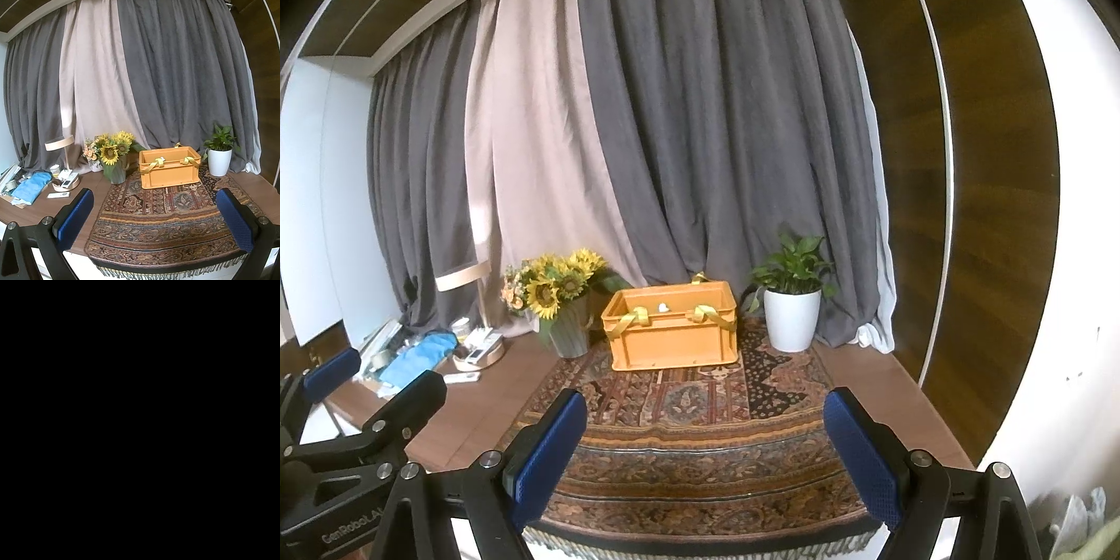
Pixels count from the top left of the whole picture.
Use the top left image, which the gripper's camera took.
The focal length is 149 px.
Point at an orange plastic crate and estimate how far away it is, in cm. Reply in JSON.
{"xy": [170, 167], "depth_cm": 68.0}
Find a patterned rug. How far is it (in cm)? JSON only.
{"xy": [169, 222], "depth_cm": 47.9}
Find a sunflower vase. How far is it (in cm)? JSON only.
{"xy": [114, 161], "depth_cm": 64.9}
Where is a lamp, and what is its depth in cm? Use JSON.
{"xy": [60, 144], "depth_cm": 63.0}
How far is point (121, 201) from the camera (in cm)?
62.3
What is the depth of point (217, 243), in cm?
35.2
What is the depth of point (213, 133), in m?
0.84
